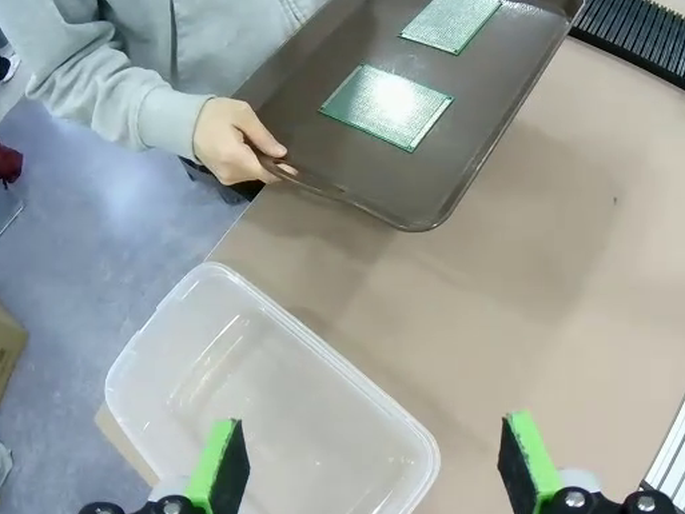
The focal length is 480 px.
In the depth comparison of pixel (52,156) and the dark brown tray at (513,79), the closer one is the dark brown tray at (513,79).
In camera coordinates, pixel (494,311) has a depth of 519 mm.
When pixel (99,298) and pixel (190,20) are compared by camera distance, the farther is pixel (99,298).
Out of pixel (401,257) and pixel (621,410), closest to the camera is pixel (621,410).
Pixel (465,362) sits 503 mm from the camera.
